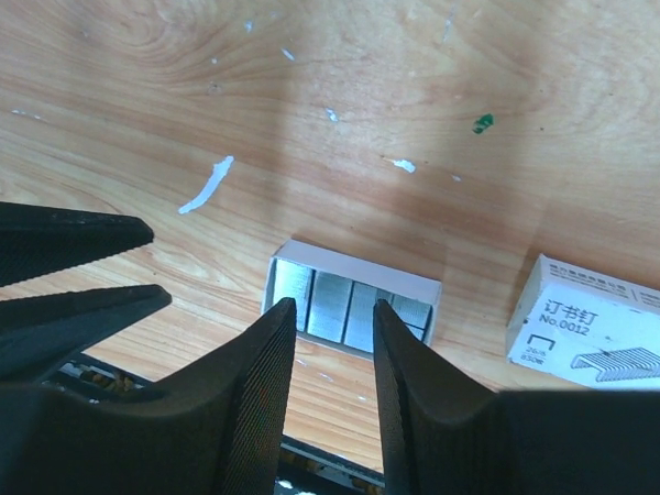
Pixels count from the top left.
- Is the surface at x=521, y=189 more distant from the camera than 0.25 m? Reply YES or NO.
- NO
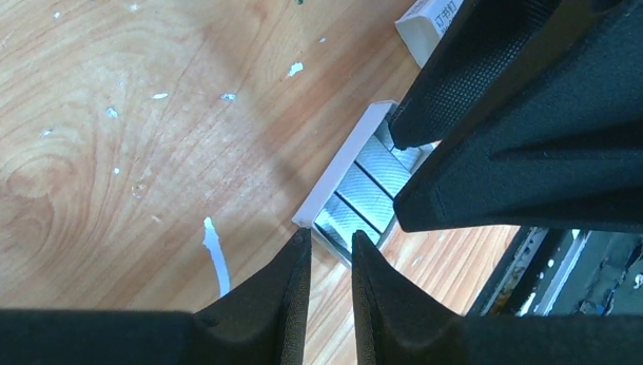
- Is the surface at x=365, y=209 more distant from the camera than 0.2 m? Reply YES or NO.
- NO
